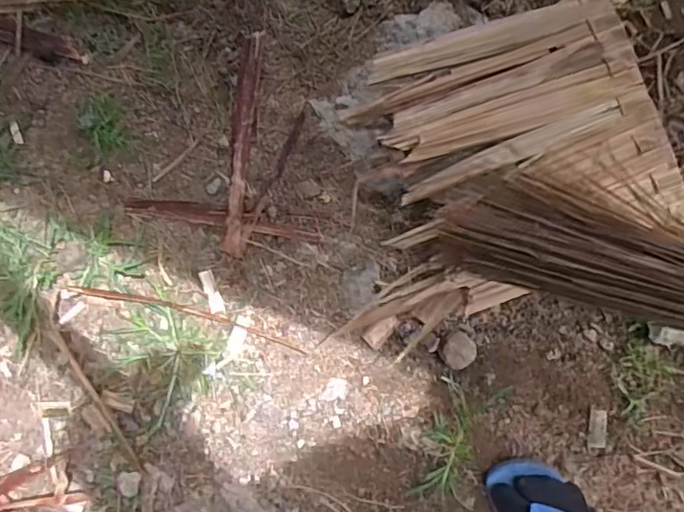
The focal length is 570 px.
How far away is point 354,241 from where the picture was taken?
0.812 m

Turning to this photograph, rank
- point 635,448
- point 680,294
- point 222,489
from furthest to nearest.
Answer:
1. point 222,489
2. point 635,448
3. point 680,294

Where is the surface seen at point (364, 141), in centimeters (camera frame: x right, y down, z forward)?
(3.1, -15.8, 79.2)

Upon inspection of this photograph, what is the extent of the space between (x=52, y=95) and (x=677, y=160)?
36.22 inches

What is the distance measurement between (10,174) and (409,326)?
26.16 inches

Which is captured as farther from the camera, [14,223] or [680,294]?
[14,223]

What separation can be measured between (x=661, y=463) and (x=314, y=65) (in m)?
0.733

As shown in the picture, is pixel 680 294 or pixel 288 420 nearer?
pixel 680 294

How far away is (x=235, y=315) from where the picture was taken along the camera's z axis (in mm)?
855

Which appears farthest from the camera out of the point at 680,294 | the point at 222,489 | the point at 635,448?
the point at 222,489

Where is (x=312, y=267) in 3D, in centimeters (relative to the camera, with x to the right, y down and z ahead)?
(-4.2, 1.7, 82.8)

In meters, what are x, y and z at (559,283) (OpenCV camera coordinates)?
(0.202, 0.025, 0.532)

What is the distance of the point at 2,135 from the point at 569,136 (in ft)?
2.790

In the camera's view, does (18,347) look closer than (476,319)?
No

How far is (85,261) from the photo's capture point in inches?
34.93

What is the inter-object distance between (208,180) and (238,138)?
0.252 feet

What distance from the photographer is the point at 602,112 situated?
0.744 m

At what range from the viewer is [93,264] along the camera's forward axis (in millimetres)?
887

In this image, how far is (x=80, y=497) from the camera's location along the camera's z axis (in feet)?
2.923

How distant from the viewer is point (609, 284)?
49.6 centimetres

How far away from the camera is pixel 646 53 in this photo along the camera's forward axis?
773 mm

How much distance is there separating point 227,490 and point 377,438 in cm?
24.6

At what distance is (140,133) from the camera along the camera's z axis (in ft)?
2.845
